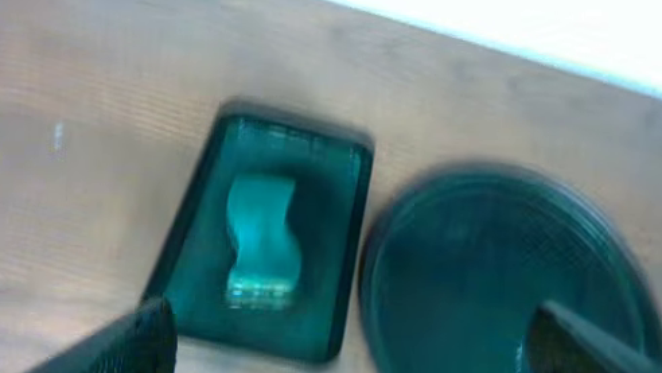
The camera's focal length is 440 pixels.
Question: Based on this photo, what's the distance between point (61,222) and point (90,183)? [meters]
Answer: 0.049 meters

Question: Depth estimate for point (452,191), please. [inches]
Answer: 21.6 inches

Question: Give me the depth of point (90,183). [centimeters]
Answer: 48.0 centimeters

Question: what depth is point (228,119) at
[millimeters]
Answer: 533 millimeters

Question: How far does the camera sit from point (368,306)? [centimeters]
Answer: 46.5 centimeters

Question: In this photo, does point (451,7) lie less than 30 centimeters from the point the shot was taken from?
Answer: no

